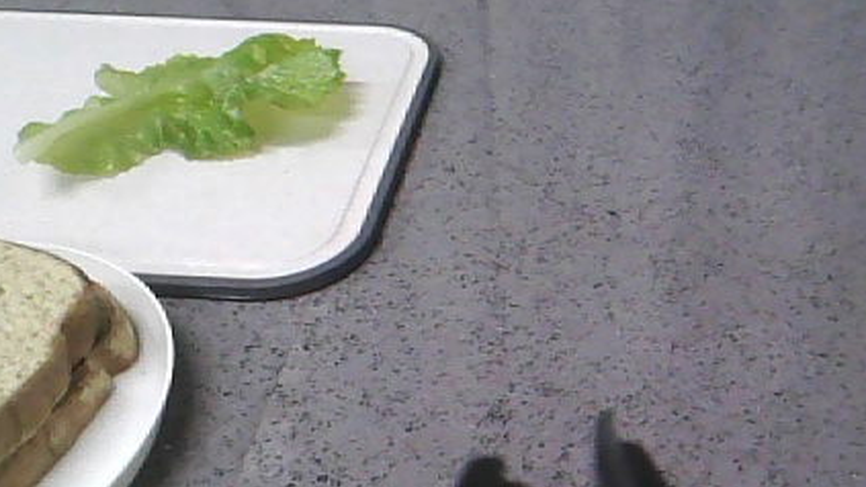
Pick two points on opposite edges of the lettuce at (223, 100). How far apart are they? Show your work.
Real size ~ 15.0 cm
Opposite edges: (19, 141), (343, 77)
Size in the image = sqrt((343 - 19)**2 + (141 - 77)**2) = 330 px
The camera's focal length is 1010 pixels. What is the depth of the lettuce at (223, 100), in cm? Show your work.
Depth = focal length * real size / size in the image = 1010 * 15.0 / 330 = 45.9 cm
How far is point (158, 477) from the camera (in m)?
0.342
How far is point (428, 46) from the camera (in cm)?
58.3
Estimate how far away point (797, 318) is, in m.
0.405
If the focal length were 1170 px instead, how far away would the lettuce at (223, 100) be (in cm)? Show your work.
Depth = focal length * real size / size in the image = 1170 * 15.0 / 330 = 53.2 cm
